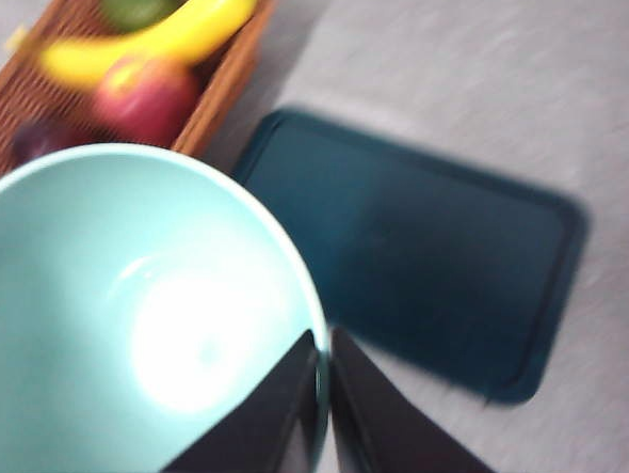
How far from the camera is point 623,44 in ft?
1.296

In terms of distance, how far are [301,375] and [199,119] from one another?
29.6 centimetres

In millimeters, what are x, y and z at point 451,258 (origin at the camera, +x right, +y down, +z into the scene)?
(101, 16, 353)

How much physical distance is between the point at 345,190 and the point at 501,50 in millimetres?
185

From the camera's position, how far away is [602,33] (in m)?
0.401

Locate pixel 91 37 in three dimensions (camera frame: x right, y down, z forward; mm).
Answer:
(-204, -181, 442)

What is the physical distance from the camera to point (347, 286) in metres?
0.357

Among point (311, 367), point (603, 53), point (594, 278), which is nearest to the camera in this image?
point (311, 367)

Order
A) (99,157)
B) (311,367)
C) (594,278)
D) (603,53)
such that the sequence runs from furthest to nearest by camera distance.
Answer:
(603,53)
(594,278)
(99,157)
(311,367)

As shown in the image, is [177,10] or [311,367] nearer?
[311,367]

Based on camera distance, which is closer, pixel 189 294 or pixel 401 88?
pixel 189 294

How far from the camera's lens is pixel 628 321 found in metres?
0.324

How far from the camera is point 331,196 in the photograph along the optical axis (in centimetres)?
38.4

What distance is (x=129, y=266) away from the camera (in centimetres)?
16.9

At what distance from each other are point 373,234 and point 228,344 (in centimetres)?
21.7

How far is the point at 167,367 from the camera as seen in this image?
0.563 feet

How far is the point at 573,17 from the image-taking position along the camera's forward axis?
41.1 centimetres

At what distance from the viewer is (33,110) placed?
0.421 metres

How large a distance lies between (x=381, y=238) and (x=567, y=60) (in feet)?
0.725

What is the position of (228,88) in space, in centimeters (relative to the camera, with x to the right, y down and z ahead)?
(-6.6, -11.4, 36.9)

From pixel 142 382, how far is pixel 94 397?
0.016 meters

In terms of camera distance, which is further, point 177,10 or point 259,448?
point 177,10

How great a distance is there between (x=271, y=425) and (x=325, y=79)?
0.389 metres
